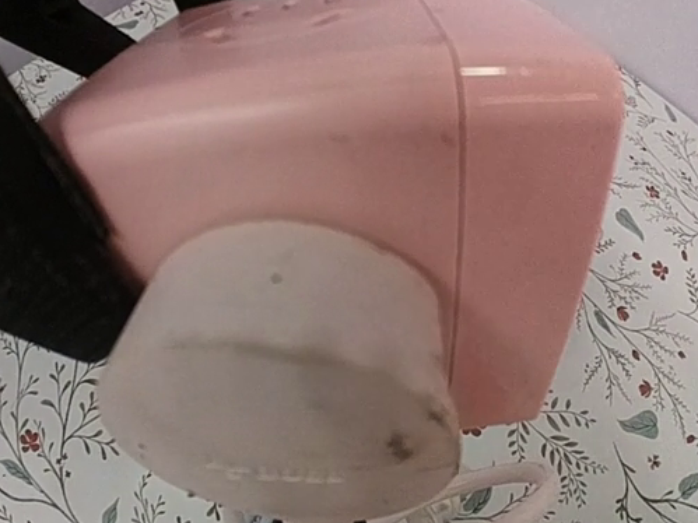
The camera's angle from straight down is 30 deg.
